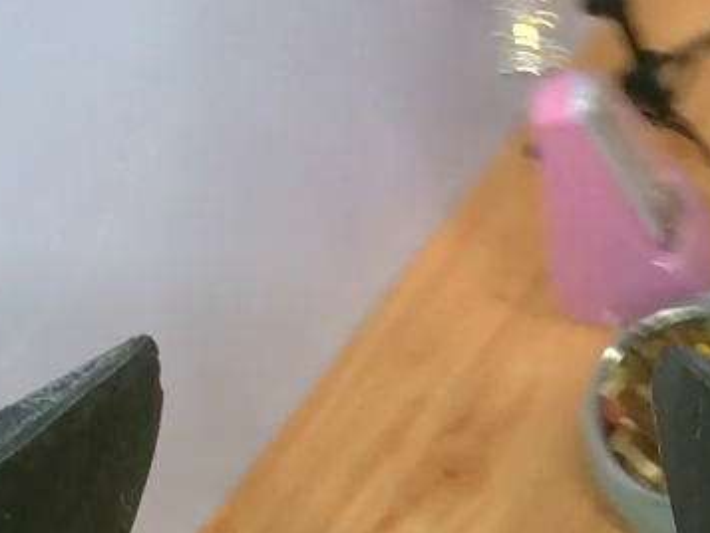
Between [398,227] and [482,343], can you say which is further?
[398,227]

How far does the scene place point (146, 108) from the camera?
534mm

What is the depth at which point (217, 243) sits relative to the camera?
1.986ft

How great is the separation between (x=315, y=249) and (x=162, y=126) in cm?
16.5

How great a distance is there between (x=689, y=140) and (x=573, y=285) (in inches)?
6.95

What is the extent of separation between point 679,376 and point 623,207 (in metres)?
0.399

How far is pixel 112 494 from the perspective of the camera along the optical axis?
0.125m

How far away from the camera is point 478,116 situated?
28.59 inches

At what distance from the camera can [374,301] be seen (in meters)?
0.725

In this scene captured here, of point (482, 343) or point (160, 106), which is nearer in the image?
point (160, 106)

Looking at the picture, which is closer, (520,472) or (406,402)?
(520,472)

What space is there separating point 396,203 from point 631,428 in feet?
0.895

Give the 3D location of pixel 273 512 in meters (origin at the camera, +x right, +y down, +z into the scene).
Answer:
(-0.062, 0.189, 0.670)

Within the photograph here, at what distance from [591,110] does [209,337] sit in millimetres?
315

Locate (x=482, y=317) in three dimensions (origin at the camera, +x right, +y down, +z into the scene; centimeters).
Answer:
(10.0, 4.0, 67.0)

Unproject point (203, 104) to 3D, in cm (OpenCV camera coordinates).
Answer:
(-9.6, -10.4, 55.8)

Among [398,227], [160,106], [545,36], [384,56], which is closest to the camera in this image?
[545,36]

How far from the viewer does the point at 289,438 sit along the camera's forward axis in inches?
27.56

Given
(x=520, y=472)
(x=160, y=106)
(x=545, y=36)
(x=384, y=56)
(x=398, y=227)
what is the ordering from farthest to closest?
(x=398, y=227) > (x=384, y=56) > (x=520, y=472) > (x=160, y=106) > (x=545, y=36)

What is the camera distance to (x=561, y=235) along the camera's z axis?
1.787 feet

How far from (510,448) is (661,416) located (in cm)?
47.0

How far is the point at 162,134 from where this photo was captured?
0.548 m

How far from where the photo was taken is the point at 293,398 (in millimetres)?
706
